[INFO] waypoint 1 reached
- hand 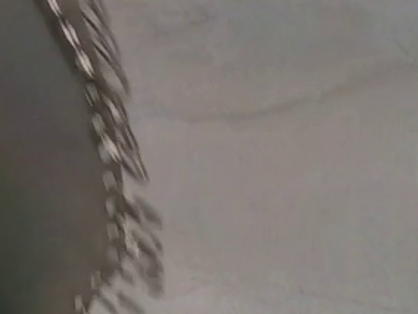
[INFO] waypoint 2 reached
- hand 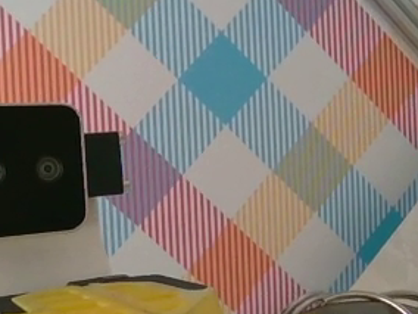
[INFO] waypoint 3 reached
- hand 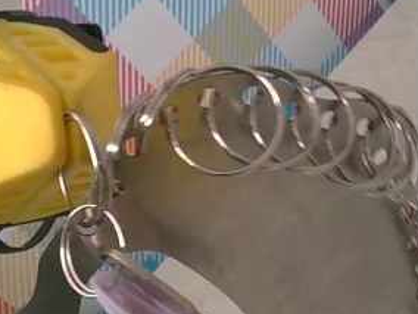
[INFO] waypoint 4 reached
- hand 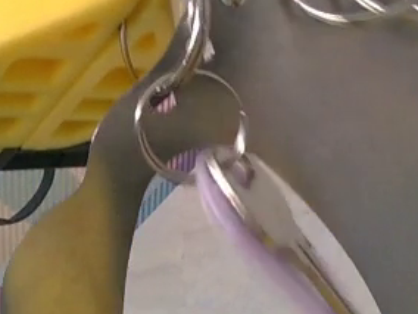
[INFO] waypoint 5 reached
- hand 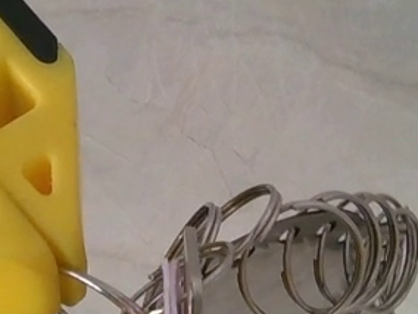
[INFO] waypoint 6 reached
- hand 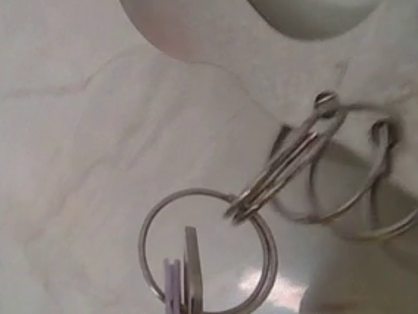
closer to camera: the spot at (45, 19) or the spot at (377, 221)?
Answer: The spot at (377, 221)
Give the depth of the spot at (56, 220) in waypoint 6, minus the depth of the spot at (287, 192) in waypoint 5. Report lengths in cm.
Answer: -28.8 centimetres
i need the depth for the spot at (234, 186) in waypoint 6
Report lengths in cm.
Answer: 11.1 centimetres
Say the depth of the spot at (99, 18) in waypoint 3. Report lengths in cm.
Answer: 74.6 centimetres
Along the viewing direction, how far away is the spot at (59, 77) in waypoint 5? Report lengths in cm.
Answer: 9.3 centimetres
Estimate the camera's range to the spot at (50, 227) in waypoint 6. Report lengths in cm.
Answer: 15.3 centimetres
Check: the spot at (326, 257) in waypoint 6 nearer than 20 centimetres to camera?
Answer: Yes
